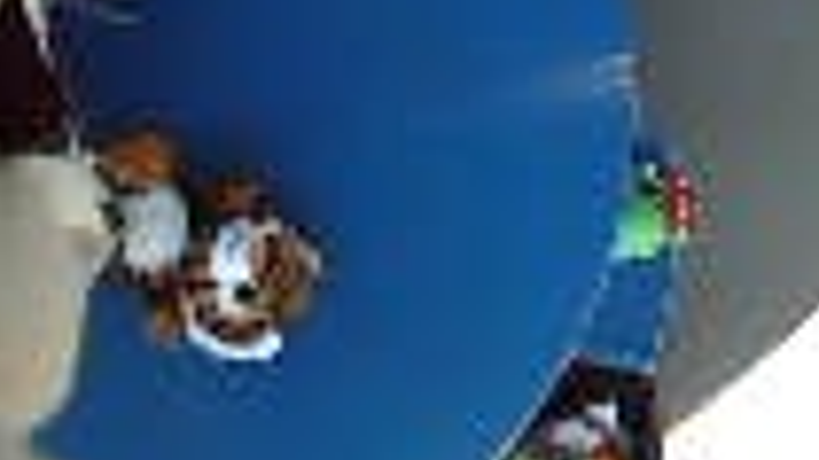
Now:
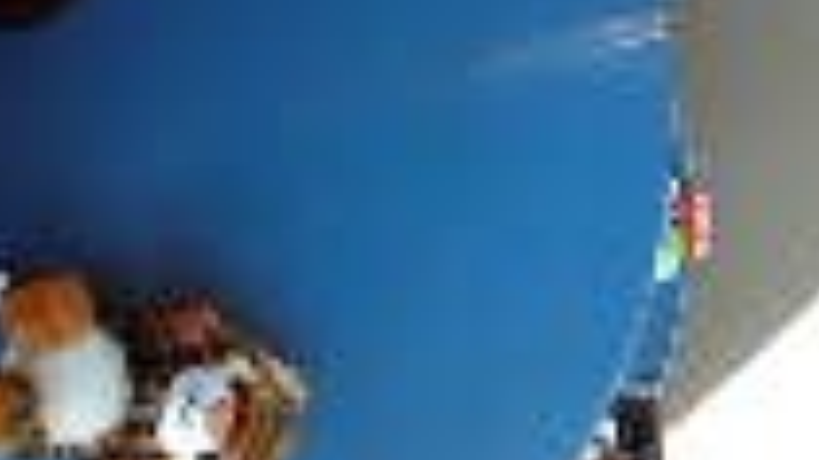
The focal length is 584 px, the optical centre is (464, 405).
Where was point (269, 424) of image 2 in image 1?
[291, 274]
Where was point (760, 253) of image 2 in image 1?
[759, 257]
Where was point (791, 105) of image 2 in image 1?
[787, 118]
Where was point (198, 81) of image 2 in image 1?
[250, 34]
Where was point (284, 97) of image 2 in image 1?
[313, 50]
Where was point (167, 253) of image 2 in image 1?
[221, 155]
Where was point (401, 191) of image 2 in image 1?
[402, 126]
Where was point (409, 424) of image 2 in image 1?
[407, 313]
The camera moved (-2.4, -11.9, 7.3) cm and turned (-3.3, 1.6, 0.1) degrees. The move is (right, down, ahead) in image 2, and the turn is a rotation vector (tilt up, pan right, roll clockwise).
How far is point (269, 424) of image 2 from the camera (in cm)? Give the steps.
Match in image 1: (291, 274)
Lens distortion: small
Without the rotation = (291, 274) rotated by (3.3, -1.6, -0.1) degrees = (270, 237)
Disparity in y = 237 - 424 = -187 px
Pixels from centre = 237 - 405 = -168 px
Depth = (focal length · move down - pixels from centre · move ahead) / disparity = (584 · (-11.9) - (-168) · 7.3) / (-187) = (-6949.6 - (-1226.4)) / (-187) = -5723.2 / (-187) = 30.6 cm
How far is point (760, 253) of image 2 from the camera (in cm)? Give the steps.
Match in image 1: (759, 257)
Lens distortion: too large to triangulate
Depth ≈ 200.6 cm
